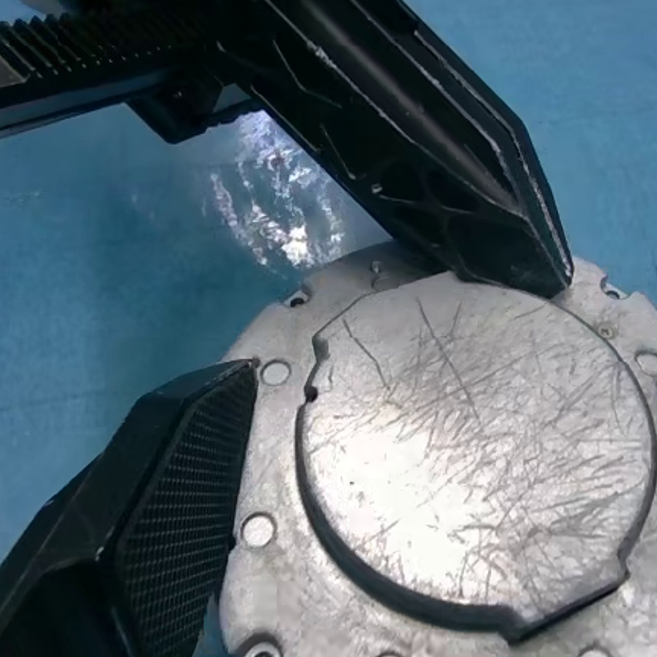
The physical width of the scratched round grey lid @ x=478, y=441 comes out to 5.2 cm.
